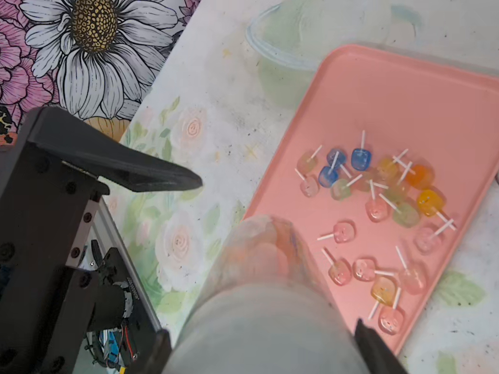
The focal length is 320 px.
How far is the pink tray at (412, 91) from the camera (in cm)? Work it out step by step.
Actual size ≈ 22.8 cm
Opposite edges: (287, 129), (468, 226)
Size in pixels = √((468 − 287)² + (226 − 129)²) = 205 px
Depth = focal length × actual size / size in pixels = 320 × 22.8 / 205 = 35.6 cm
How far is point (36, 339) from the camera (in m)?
0.167
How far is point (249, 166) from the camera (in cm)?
46.4
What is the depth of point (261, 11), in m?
0.534
